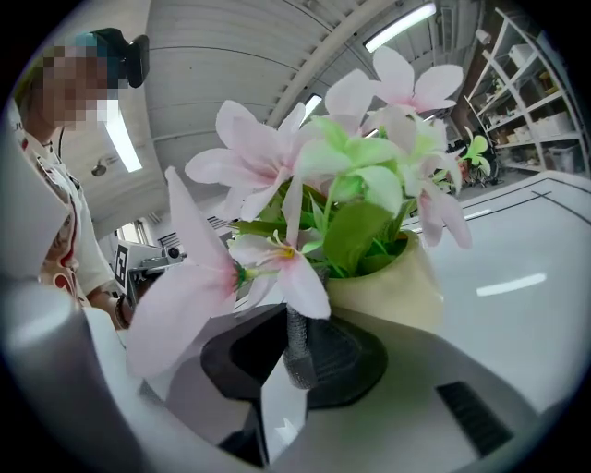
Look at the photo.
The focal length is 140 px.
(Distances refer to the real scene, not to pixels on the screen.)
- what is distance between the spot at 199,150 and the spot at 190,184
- ~3.4 feet.
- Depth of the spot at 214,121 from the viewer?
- ~5.2 feet.
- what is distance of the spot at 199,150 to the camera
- ~6.4 feet.
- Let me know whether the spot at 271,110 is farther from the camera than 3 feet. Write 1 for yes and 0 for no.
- 1
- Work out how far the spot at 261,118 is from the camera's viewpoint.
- ~6.7 feet.
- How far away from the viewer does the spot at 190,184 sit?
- ~8.6 feet.
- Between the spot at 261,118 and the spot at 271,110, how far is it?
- ~0.8 feet.
